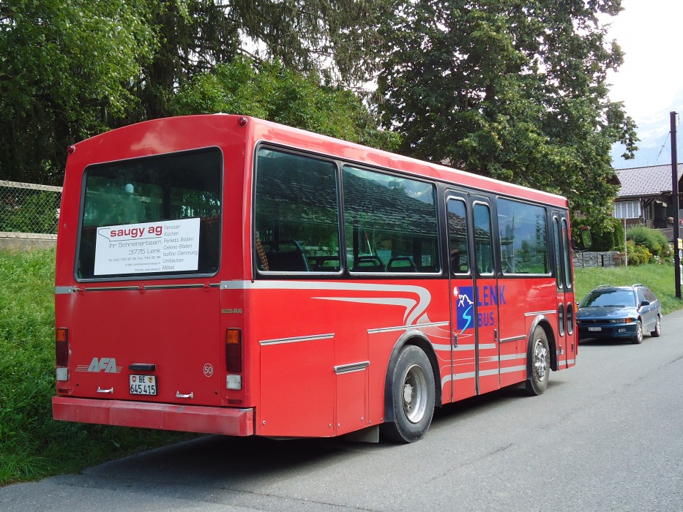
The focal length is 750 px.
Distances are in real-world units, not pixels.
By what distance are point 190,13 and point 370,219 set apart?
1520 centimetres

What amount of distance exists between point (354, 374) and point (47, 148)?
48.8ft

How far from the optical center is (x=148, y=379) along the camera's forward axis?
6.47 meters

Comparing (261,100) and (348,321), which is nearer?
(348,321)

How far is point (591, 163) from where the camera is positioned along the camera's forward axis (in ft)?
91.8

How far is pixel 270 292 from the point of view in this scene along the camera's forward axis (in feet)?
20.4

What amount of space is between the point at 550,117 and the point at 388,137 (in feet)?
27.2

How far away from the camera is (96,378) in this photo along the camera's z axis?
6.78m

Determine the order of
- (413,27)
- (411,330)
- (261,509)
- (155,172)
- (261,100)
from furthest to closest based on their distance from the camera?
(413,27) → (261,100) → (411,330) → (155,172) → (261,509)

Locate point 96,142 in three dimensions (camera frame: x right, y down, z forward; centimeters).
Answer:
(-237, -110, 716)

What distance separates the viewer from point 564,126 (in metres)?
28.1

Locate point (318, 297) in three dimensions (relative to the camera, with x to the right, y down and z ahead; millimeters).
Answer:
(-206, 373, 6786)

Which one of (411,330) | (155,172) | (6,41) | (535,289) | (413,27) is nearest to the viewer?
(155,172)

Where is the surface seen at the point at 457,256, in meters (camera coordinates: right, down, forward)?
(1.44, 0.00, 9.39)

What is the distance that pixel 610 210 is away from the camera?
2995 centimetres

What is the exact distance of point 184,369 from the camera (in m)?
6.28

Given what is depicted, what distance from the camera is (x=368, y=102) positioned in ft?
79.0

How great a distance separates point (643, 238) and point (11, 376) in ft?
158

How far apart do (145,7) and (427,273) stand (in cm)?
956

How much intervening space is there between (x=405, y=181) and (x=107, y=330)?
3671 millimetres

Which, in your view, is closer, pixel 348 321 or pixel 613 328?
pixel 348 321

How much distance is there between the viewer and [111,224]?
22.7ft

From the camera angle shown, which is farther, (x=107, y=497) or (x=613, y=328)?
(x=613, y=328)
